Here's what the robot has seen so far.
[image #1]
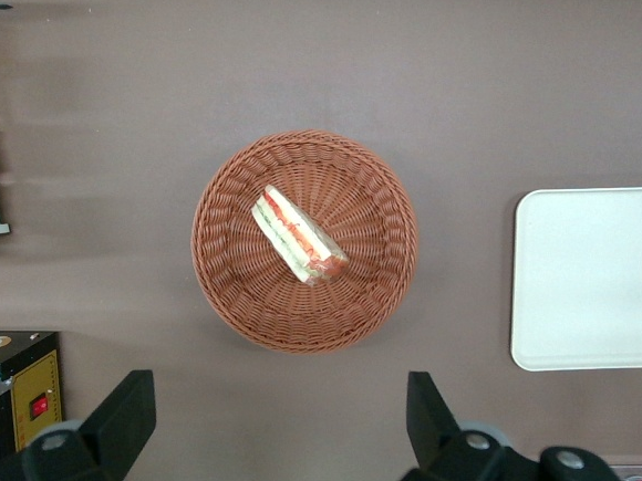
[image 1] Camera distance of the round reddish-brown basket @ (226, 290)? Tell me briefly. 587 millimetres from the camera.
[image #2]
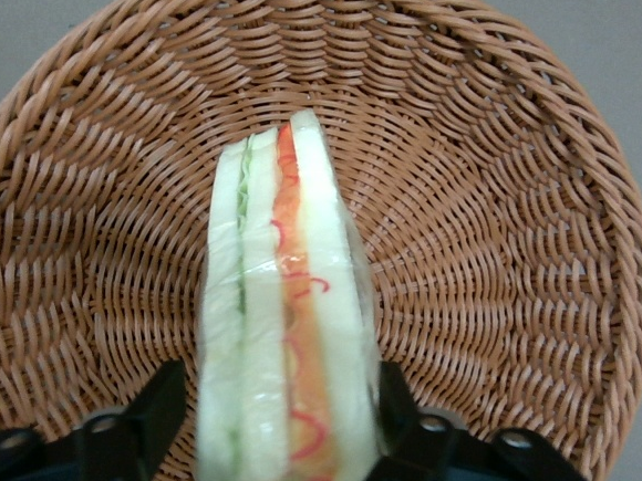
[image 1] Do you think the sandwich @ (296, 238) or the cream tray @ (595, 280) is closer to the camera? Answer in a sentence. The closer one is the sandwich.
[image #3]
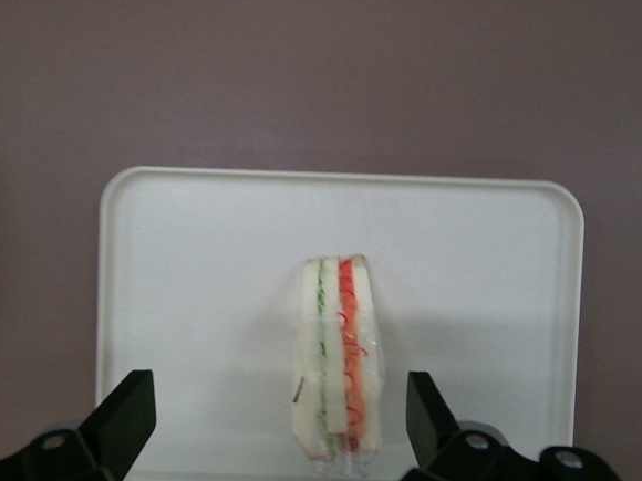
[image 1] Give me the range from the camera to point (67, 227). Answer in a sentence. It's about 607 millimetres away.
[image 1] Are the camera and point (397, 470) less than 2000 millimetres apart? yes
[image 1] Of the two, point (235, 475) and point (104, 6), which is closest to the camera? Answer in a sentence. Point (104, 6) sits closer.
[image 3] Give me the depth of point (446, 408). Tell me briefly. Looks like 122 millimetres.
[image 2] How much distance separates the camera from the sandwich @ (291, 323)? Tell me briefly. 140 millimetres or so.
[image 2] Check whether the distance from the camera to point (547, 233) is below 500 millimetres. yes
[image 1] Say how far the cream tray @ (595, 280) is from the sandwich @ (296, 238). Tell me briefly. Estimated: 446 millimetres.
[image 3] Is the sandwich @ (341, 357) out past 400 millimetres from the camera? no
